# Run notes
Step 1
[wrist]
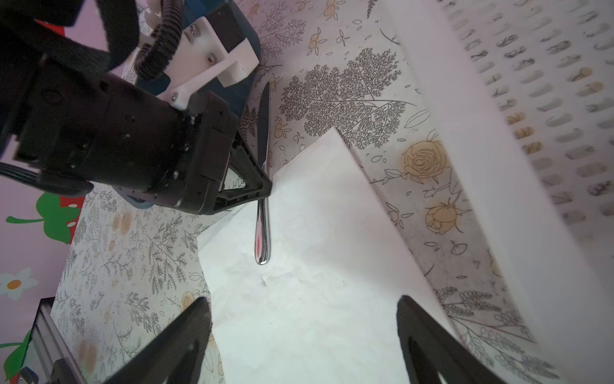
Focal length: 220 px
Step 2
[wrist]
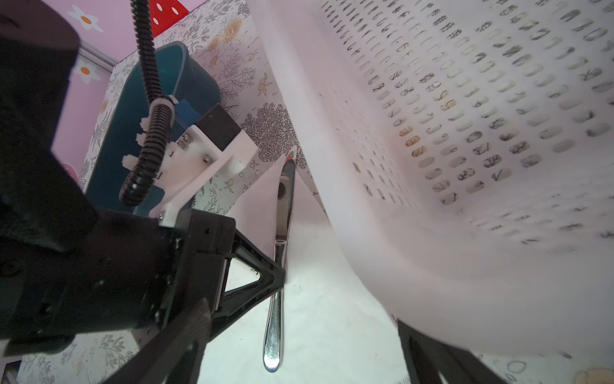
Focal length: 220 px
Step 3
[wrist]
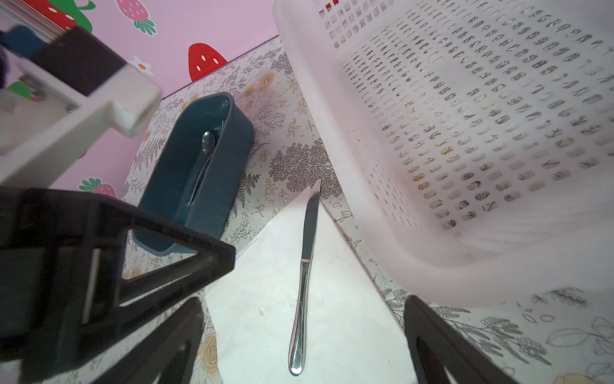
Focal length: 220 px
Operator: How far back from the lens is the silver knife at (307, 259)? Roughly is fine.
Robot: 24 cm
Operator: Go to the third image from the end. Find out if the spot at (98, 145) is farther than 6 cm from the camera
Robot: yep
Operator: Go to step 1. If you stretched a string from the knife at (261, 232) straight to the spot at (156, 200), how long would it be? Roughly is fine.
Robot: 10 cm
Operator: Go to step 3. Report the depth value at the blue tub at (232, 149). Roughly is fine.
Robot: 32 cm
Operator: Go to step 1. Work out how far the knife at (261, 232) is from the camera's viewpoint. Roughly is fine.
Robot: 21 cm
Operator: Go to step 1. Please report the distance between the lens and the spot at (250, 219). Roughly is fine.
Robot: 22 cm
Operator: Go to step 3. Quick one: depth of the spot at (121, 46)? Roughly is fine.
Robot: 58 cm
